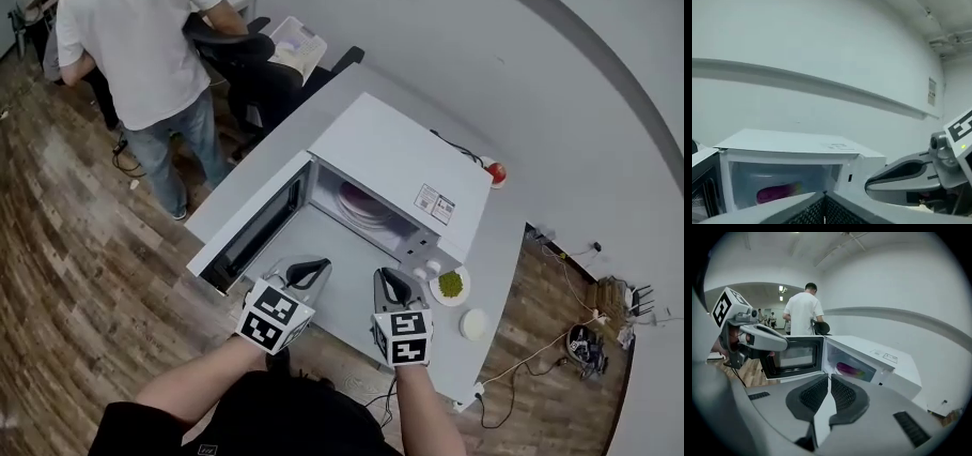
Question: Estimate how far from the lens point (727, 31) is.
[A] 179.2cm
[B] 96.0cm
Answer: [B]

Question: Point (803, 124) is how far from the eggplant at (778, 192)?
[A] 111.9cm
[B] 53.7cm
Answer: [A]

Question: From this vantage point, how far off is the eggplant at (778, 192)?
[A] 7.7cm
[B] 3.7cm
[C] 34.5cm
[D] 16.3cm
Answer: [C]

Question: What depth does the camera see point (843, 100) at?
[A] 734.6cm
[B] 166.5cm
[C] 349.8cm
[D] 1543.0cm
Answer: [B]

